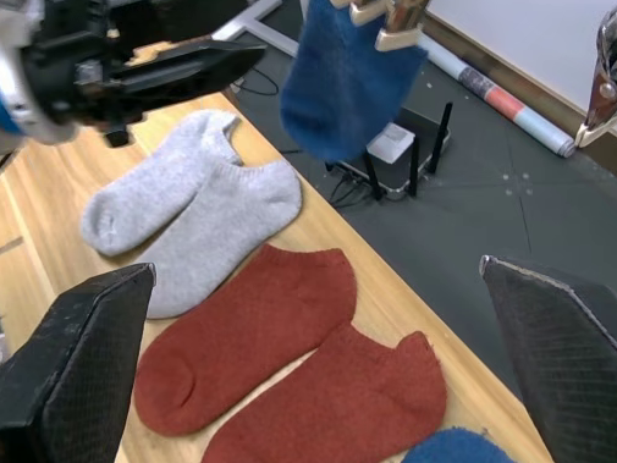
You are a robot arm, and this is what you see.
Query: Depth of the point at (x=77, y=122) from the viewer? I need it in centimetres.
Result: 24.1 centimetres
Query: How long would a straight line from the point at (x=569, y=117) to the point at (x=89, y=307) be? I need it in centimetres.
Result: 128.1 centimetres
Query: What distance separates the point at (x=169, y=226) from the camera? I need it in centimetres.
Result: 43.6 centimetres
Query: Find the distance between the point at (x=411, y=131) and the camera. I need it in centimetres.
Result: 119.7 centimetres
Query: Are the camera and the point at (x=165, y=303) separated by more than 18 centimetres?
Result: yes
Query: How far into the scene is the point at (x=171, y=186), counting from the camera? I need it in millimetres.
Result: 444 millimetres
